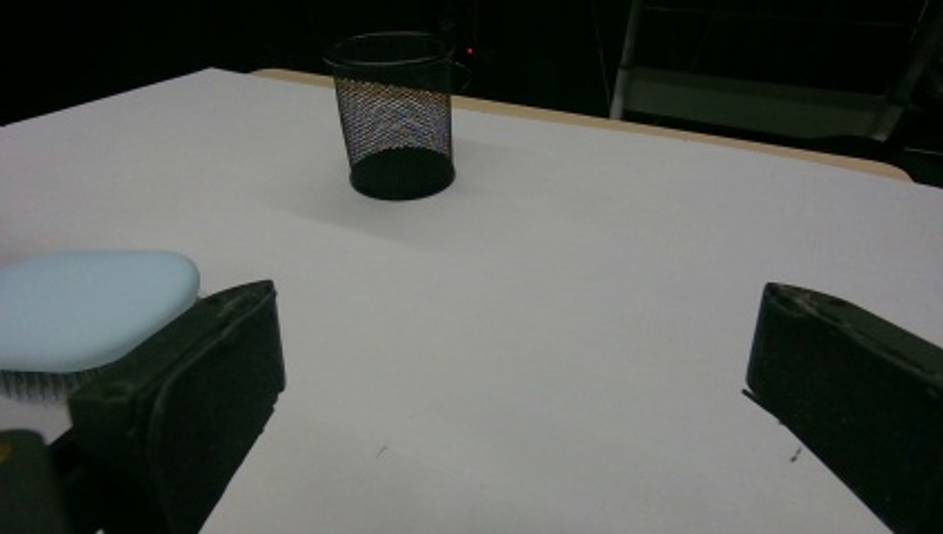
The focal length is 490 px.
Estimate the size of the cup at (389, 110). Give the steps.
Actual size ≈ 12.8 cm
Endpoints: (387, 32), (393, 199)
Size in pixels = √((393 − 387)² + (199 − 32)²) = 167 px
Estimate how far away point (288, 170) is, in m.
0.396
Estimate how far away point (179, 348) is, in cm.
6.4
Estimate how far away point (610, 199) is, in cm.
35.7
